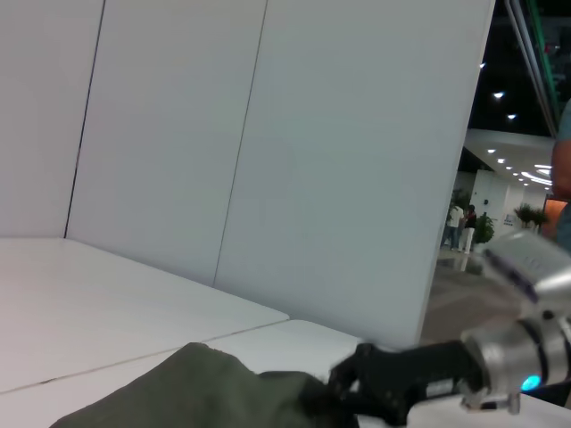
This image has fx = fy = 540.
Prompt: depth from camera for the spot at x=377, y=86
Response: 893 millimetres from the camera.

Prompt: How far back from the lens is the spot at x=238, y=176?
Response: Its depth is about 1012 millimetres.

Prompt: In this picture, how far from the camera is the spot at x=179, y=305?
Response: Close to 848 millimetres.

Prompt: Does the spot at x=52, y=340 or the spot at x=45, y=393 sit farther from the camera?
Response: The spot at x=52, y=340 lies farther out.

